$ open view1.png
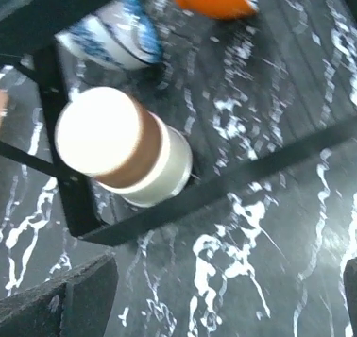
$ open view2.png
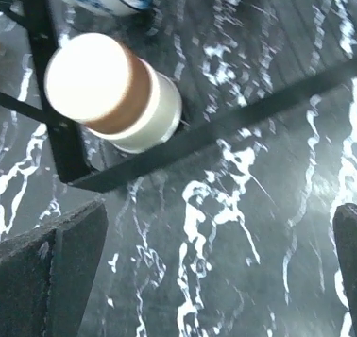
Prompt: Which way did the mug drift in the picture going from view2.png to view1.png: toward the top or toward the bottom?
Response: Toward the bottom.

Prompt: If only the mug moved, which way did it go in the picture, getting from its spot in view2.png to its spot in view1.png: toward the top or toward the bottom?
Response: Toward the bottom.

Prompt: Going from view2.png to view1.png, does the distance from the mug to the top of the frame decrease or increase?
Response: Increase.

